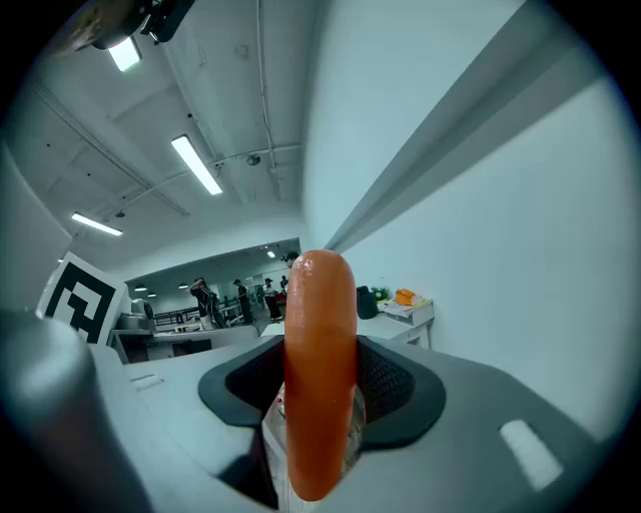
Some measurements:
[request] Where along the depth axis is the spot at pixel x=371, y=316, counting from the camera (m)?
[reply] 0.95
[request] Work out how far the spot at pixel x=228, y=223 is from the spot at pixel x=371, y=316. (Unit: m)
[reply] 3.51
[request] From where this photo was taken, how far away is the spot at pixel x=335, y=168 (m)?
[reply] 1.09
